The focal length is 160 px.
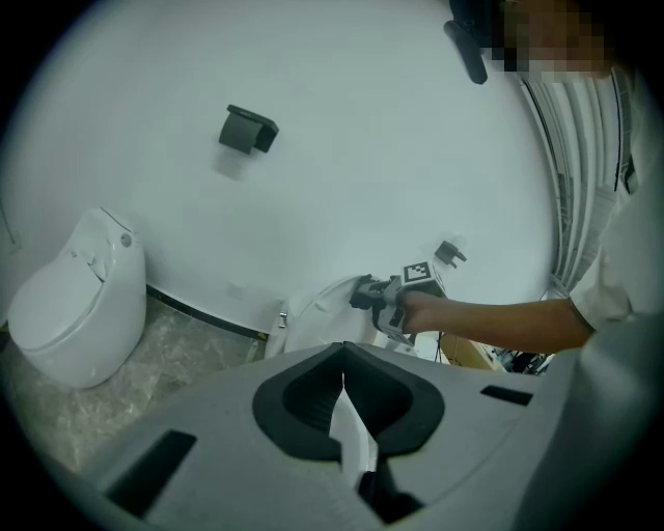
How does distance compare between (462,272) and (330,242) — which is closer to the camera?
(330,242)

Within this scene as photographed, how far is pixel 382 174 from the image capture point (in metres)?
0.597

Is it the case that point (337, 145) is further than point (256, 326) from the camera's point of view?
No

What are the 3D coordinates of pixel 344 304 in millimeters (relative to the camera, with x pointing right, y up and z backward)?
(20, -112, -445)

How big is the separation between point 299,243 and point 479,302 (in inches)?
66.66

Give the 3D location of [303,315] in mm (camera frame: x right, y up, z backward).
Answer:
(-100, -146, -438)

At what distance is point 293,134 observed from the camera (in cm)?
47.3

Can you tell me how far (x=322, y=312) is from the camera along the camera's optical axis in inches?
17.12

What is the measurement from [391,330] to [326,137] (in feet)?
2.195

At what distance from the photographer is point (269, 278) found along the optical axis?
731 mm

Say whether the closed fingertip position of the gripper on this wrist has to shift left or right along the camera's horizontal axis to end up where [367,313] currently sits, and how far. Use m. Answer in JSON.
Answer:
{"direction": "right", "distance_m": 0.095}

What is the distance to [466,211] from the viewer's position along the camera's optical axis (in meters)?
0.740

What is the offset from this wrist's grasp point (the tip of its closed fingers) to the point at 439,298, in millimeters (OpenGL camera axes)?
(186, -9, -158)

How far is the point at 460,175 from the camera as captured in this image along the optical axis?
0.636 m

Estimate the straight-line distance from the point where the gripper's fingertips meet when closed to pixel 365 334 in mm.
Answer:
498

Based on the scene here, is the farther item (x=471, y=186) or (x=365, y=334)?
(x=471, y=186)

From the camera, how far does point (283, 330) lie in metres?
0.471

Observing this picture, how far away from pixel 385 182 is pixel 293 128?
16.90 inches

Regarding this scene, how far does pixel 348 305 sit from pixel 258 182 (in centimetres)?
57.1

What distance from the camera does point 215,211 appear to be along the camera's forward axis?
0.546 m

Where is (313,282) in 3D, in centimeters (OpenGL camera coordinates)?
(-12.1, -8.5, -78.2)

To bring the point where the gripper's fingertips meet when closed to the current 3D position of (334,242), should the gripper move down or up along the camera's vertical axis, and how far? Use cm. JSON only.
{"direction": "up", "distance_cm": 16.1}

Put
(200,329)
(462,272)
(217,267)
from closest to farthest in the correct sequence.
1. (217,267)
2. (200,329)
3. (462,272)

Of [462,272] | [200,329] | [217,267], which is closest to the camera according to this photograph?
[217,267]

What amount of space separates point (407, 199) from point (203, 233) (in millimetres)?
946

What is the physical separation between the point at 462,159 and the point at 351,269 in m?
0.835

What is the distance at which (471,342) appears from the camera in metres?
1.058
